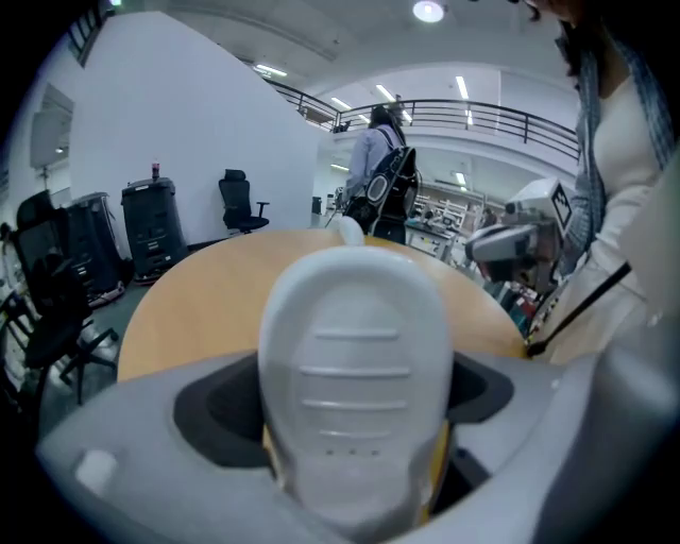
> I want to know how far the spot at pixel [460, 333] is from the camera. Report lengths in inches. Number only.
10.1
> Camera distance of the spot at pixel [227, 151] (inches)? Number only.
57.8
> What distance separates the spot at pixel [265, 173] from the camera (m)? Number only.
1.958
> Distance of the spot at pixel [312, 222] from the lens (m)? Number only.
3.047
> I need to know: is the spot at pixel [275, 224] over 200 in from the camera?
Nope
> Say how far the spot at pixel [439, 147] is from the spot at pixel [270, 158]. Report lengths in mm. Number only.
2860
